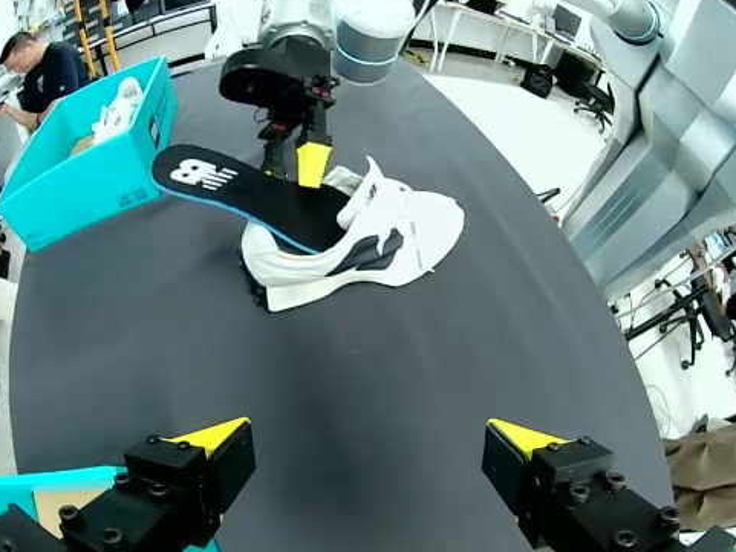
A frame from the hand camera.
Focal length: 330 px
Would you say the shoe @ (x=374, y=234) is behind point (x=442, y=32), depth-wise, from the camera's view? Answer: No
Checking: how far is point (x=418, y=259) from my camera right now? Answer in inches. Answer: ~15.5 in
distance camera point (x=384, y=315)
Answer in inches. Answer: ~15.0 in
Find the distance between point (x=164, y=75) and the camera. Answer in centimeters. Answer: ~47.8 cm
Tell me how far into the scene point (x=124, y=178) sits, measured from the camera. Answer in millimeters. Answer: ~364 mm
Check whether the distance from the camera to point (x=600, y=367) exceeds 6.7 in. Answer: Yes
